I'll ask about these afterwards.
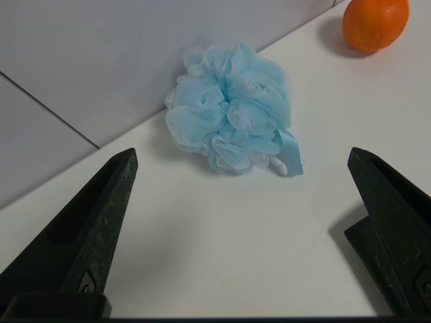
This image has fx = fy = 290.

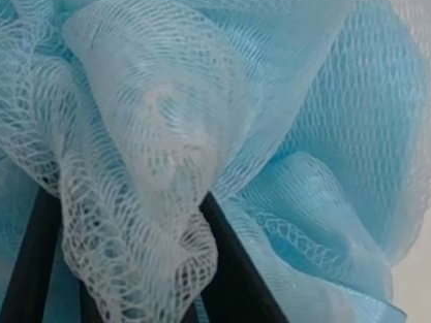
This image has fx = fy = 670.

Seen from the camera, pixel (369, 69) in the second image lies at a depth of 17.5 centimeters.
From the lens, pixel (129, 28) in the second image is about 13.1 centimeters away.
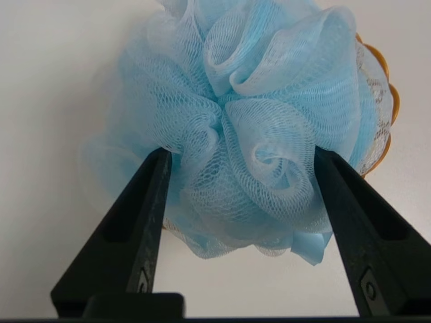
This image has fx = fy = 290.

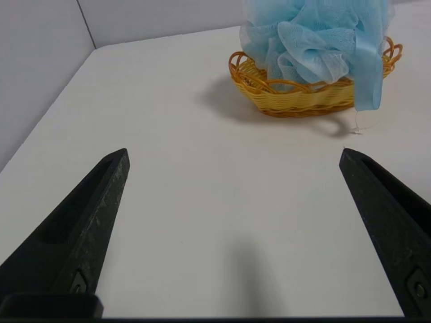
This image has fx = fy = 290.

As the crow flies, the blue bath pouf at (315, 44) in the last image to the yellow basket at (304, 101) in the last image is 6.1 centimeters.
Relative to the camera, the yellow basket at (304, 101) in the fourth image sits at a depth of 29.5 centimeters.
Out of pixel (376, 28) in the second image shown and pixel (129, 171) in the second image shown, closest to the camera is pixel (129, 171) in the second image shown.
